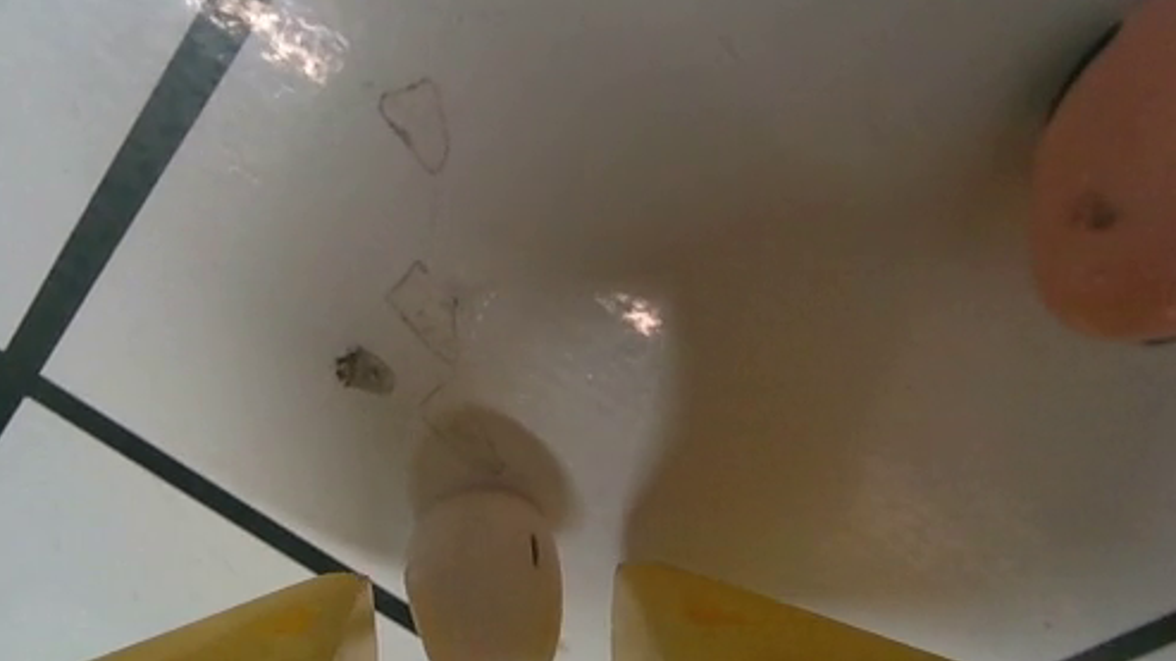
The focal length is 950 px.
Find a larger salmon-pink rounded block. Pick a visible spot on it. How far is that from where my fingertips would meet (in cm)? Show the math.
Where the fingertips would meet: pixel (490, 617), depth ≈ 9.3 cm
Larger salmon-pink rounded block: pixel (1134, 153), depth ≈ 5.6 cm
Forward = object depth - fingertip depth = 5.6 - 9.3 = -3.7 cm
Right of the fingertips ≈ 3.8 cm
Down from the fingertips ≈ -4.1 cm
Total distance = sqrt(forward^2 + right^2 + down^2) = sqrt((-3.7)^2 + 3.8^2 + (-4.1)^2) = 6.7 cm
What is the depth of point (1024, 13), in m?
0.060
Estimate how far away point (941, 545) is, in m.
0.086
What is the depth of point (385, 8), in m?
0.067
